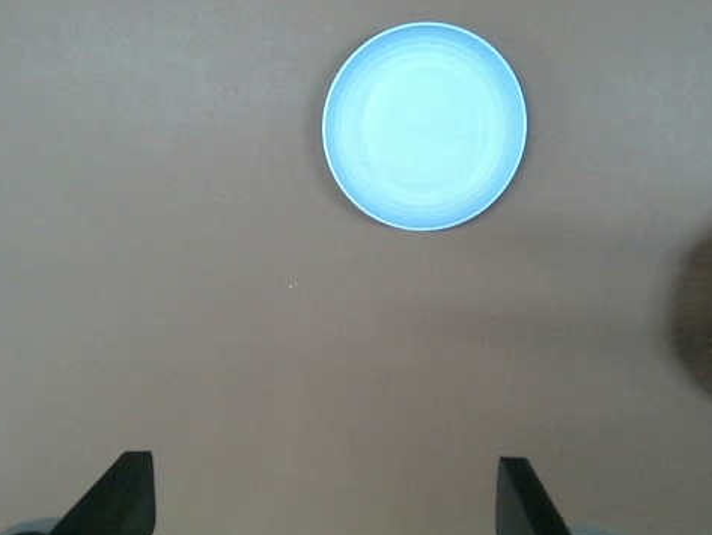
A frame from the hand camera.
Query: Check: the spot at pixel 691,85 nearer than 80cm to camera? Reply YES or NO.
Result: YES
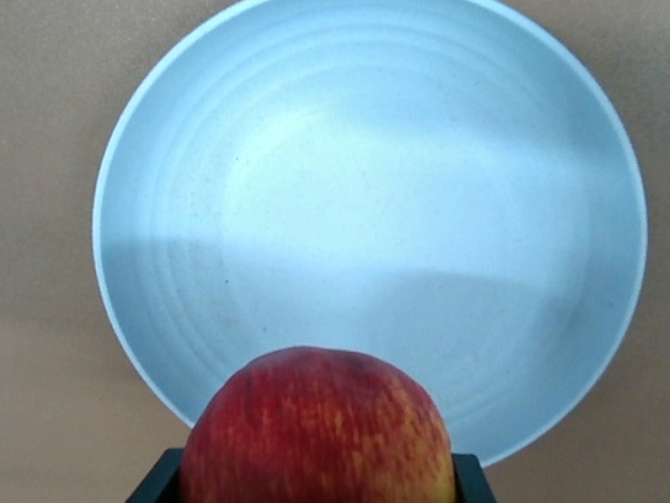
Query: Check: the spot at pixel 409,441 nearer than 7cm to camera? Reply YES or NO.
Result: NO
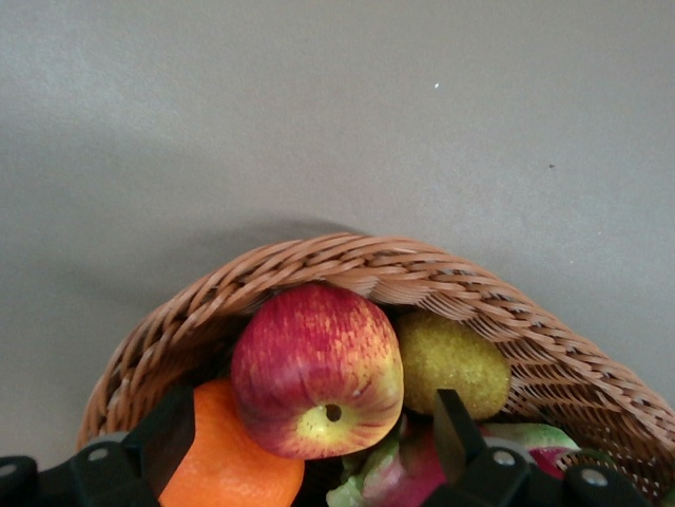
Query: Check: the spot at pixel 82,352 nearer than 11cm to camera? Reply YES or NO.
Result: NO
